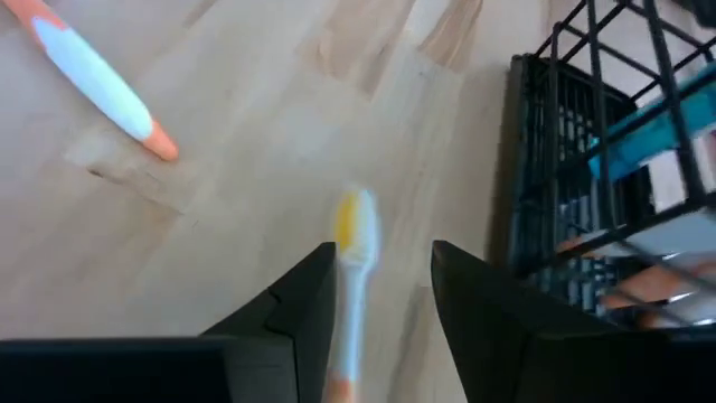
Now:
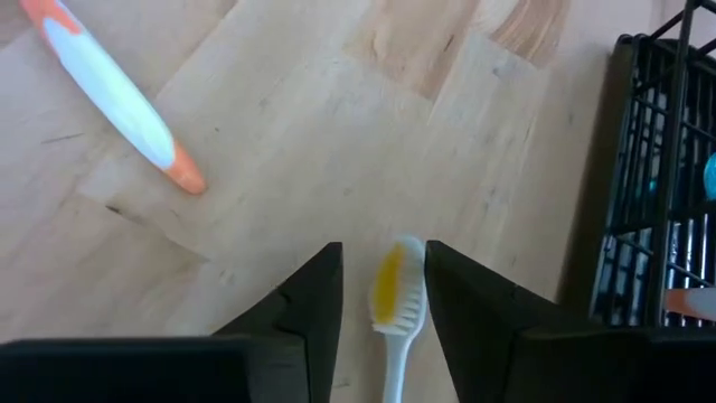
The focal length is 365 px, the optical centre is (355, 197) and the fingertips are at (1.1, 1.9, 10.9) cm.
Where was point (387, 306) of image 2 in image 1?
[343, 242]
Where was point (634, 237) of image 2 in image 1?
[538, 204]
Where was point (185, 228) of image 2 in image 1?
[160, 188]
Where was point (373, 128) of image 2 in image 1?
[322, 114]
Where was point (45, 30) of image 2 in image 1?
[33, 27]
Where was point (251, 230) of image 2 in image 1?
[219, 189]
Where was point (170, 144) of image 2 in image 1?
[148, 121]
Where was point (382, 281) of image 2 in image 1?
[337, 227]
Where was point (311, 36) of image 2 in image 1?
[267, 43]
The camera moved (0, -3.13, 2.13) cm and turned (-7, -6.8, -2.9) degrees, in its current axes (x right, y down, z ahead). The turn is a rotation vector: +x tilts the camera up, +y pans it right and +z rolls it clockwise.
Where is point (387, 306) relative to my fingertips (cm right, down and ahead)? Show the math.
Match in image 1: (343, 242)
Lens distortion: small
Corrected for the turn = (343, 242) rotated by (7, 6.8, 2.9) degrees = (385, 198)
Shift in y = 198 - 306 = -108 px
Pixels from centre = 198 - 197 = 1 px
Depth = (focal length · move down - pixels from centre · move ahead) / shift = (365 · (-3.13) - 1 · 2.13) / (-108) = (-1142.45 - 2.13) / (-108) = -1144.58 / (-108) = 10.6 cm
Right of the camera = (x - centre x) · depth / focal length = (387 - 355) · 10.6 / 365 = 0.9 cm
Down from the camera = (y - centre y) · depth / focal length = (306 - 197) · 10.6 / 365 = 3.2 cm
From the fingertips = (right, down, depth) - fingertips = (0.9, 3.2, 10.6) - (1.1, 1.9, 10.9) = (-0.2, 1.3, -0.3) cm
Would the fingertips close on that exact spot? maybe
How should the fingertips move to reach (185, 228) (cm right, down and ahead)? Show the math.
Match in image 1: (160, 188)
Lens distortion: small
Corrected for the turn = (160, 188) rotated by (7, 6.8, 2.9) degrees = (212, 136)
Shift in y = 136 - 228 = -92 px
Pixels from centre = 136 - 197 = -61 px
Depth = (focal length · move down - pixels from centre · move ahead) / shift = (365 · (-3.13) - (-61) · 2.13) / (-92) = (-1142.45 - (-129.93)) / (-92) = -1012.52 / (-92) = 11.0 cm
Right of the camera = (x - centre x) · depth / focal length = (185 - 355) · 11.0 / 365 = -5.1 cm
Down from the camera = (y - centre y) · depth / focal length = (228 - 197) · 11.0 / 365 = 0.9 cm
From the fingertips = (right, down, depth) - fingertips = (-5.1, 0.9, 11.0) - (1.1, 1.9, 10.9) = (-6.2, -1.0, 0.1) cm
Would the fingertips close on that exact spot? no
